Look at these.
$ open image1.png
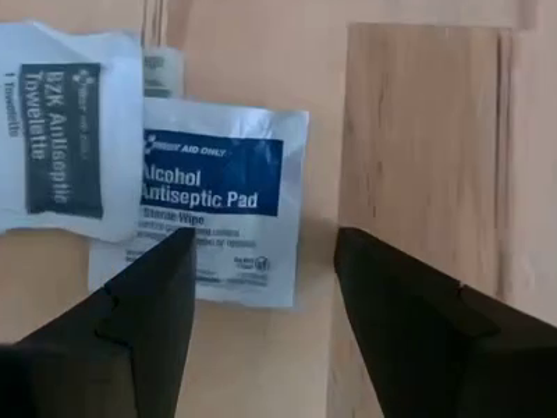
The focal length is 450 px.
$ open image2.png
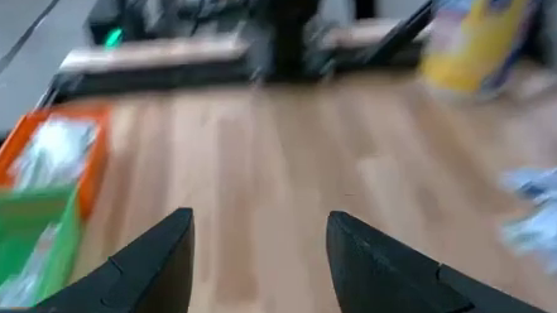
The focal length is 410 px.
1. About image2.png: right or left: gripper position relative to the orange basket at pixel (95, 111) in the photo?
right
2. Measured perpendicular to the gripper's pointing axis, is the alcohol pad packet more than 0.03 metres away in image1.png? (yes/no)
no
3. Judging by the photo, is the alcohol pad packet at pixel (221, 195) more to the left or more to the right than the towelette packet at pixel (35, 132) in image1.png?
right
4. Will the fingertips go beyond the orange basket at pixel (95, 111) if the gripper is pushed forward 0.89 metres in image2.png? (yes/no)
yes
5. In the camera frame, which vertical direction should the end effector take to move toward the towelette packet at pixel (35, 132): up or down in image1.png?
up
